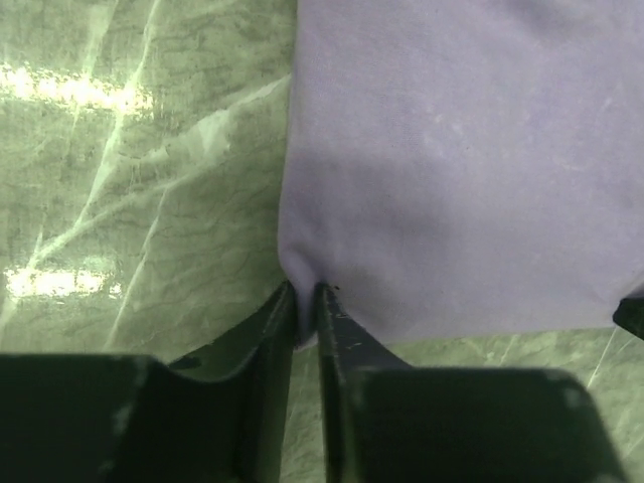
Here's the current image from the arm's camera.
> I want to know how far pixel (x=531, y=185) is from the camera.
It's roughly 168 millimeters from the lens.
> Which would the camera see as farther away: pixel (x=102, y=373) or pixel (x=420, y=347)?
I think pixel (x=420, y=347).
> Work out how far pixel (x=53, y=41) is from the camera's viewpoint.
112 millimeters.
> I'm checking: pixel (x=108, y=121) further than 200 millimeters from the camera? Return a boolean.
False
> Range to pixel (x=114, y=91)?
I'd estimate 119 millimeters.
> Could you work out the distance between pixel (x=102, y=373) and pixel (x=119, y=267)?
I'd say 107 millimeters.
